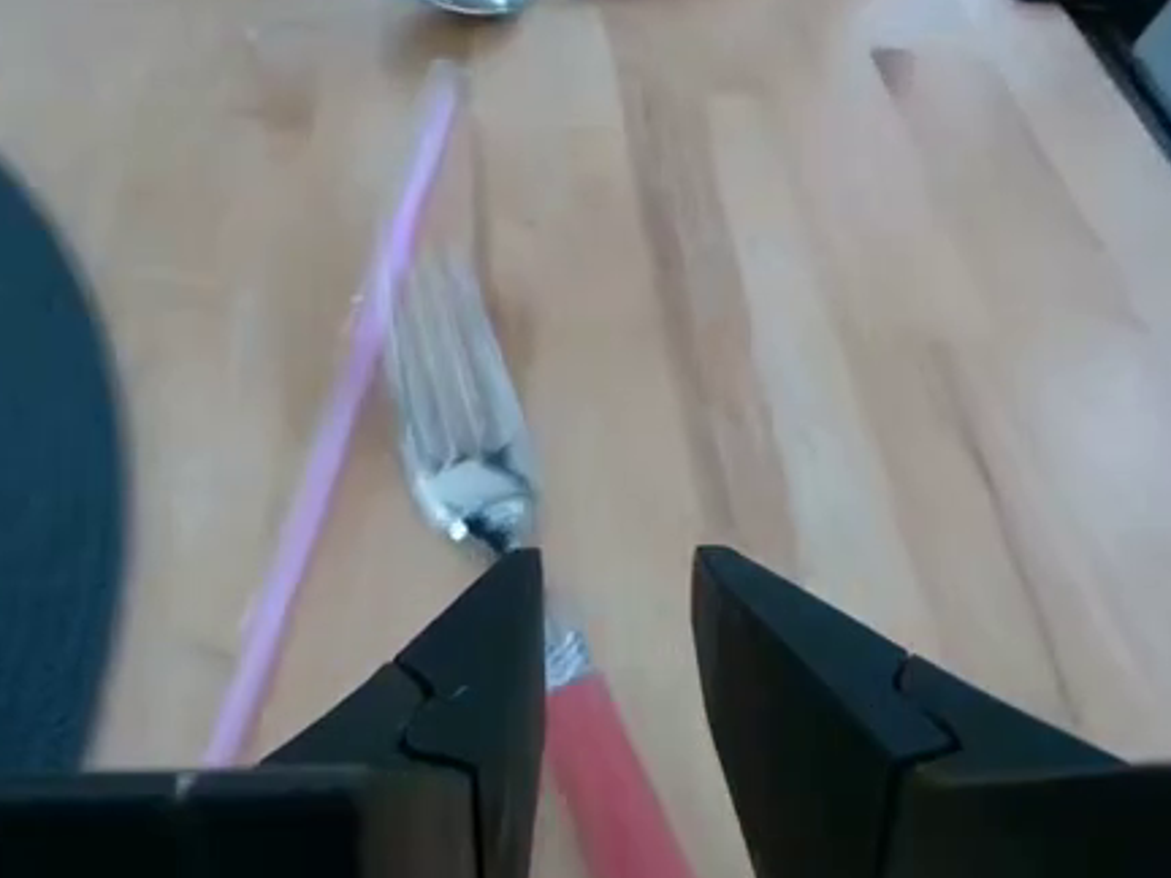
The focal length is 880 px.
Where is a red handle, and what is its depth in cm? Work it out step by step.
Pixel: (622, 795)
Endpoints: (570, 819), (649, 783)
Size in pixels = sqrt((649 - 570)^2 + (819 - 783)^2) = 87 px
Actual size: about 1.6 cm
Depth = focal length * actual size / size in pixels = 880 * 1.6 / 87 = 16.2 cm
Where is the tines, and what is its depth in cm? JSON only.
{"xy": [451, 415], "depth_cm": 20.4}
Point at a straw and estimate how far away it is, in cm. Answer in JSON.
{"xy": [334, 443], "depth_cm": 19.7}
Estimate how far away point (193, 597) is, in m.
0.17
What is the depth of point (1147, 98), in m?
0.31
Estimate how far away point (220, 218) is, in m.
0.23
